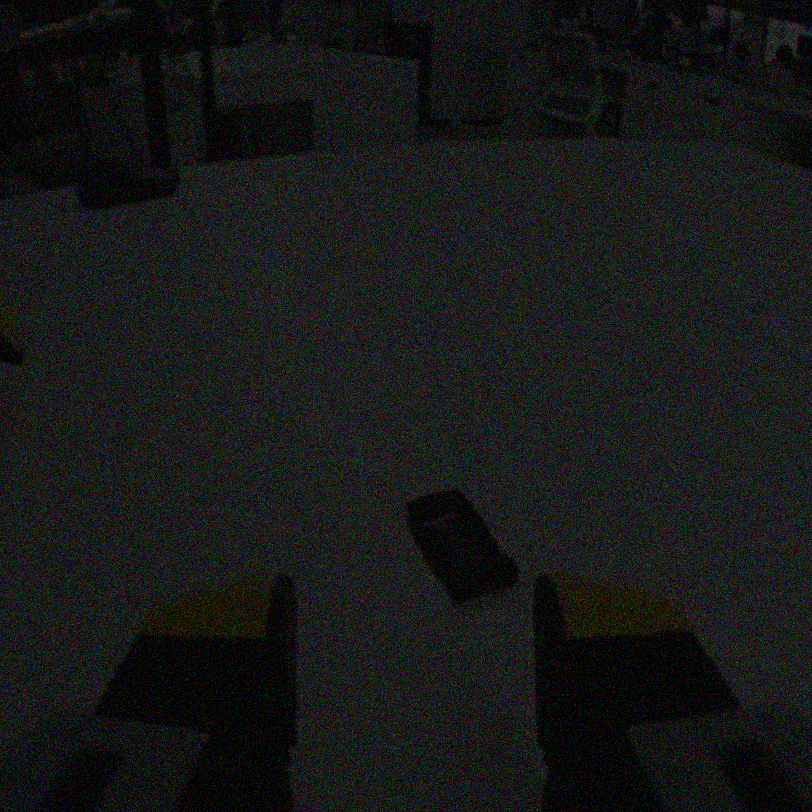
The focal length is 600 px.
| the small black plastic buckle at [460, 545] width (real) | 2 centimeters |
